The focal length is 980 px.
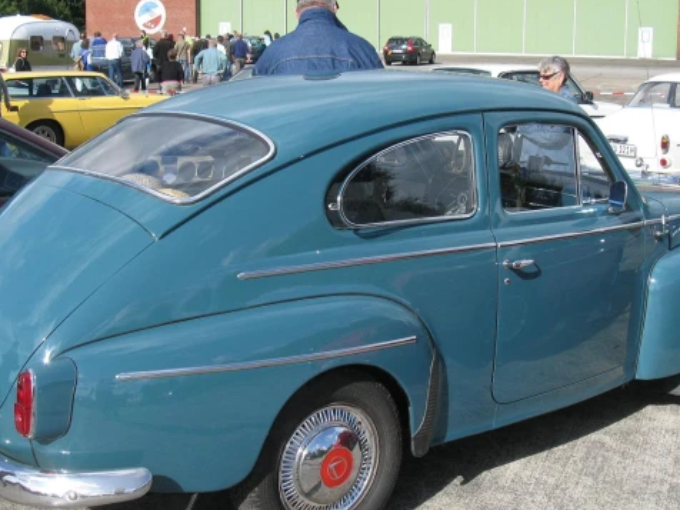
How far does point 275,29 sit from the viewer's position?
57806 mm

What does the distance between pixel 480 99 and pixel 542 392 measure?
1315mm

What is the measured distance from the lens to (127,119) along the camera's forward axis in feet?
14.5

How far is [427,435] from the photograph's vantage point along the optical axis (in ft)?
12.6

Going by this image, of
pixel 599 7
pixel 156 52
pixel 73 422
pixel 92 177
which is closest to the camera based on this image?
pixel 73 422

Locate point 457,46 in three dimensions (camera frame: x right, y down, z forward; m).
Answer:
(6.90, -12.21, 57.30)

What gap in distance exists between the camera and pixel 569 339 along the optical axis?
4365 millimetres

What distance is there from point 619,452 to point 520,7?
53.6m

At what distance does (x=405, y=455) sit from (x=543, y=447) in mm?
723

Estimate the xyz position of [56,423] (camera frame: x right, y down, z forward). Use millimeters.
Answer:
(-891, 529, 3127)

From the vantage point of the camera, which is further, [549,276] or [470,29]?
[470,29]

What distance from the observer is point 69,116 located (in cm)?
1646

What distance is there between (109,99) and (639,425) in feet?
44.9

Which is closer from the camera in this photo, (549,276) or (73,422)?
(73,422)

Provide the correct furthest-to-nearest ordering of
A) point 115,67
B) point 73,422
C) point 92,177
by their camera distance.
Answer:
point 115,67 > point 92,177 > point 73,422

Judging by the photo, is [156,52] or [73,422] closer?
[73,422]

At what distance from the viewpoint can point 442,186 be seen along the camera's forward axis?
402 cm

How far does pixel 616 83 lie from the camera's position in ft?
117

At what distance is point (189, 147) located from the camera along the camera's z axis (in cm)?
385

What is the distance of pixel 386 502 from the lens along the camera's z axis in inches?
154

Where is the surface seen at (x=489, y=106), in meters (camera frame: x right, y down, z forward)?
(0.64, -0.64, 4.20)

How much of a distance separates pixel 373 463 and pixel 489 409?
0.63 meters

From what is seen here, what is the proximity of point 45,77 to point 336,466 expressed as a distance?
47.3 feet
